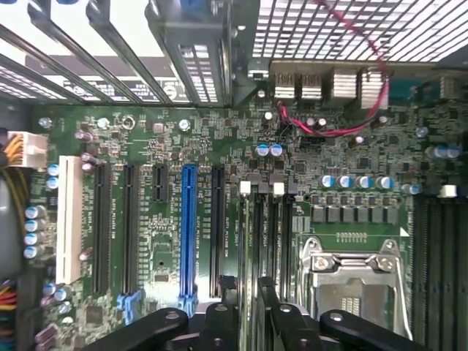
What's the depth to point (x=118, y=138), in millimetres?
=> It's about 206 millimetres away.
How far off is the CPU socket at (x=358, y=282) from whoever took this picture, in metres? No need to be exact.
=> 0.20 metres from the camera.
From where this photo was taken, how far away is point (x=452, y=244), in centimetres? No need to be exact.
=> Roughly 20 centimetres.
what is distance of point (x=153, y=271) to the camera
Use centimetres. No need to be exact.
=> It's 20 centimetres away.
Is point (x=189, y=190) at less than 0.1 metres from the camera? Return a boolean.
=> false
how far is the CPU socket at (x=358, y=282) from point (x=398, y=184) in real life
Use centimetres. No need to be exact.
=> Close to 8 centimetres.
